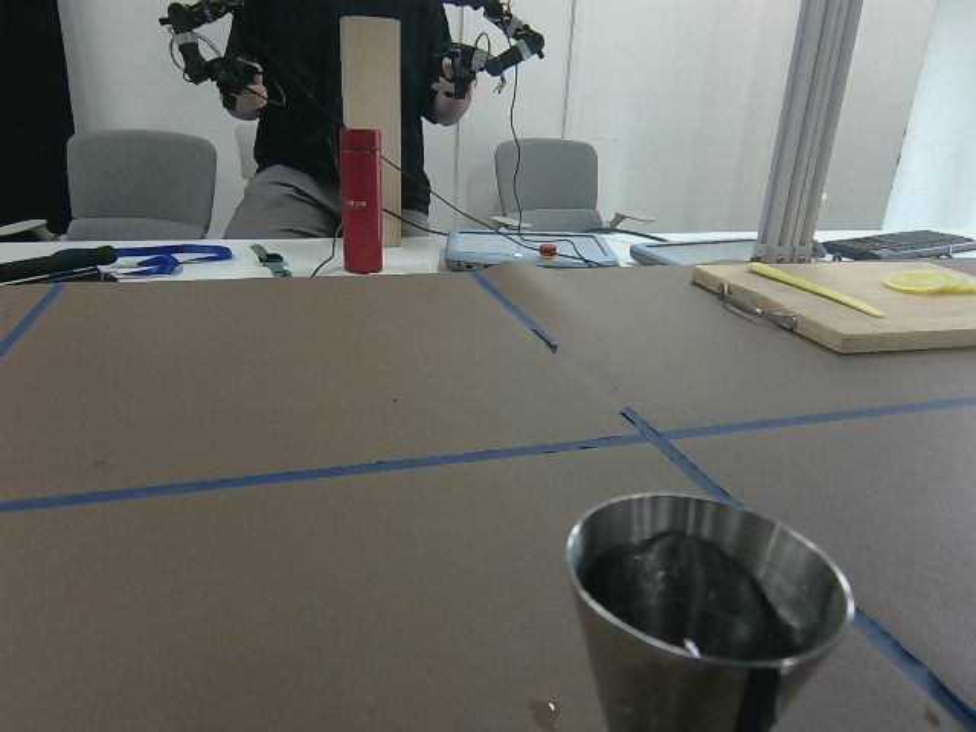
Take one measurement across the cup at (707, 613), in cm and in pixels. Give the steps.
Actual size ≈ 4.4 cm
Edge pixels: (578, 613), (853, 613)
Apparent size = 853 − 578 = 275 px
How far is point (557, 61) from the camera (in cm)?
261.0
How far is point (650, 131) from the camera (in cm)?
283.1
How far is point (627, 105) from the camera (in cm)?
275.9
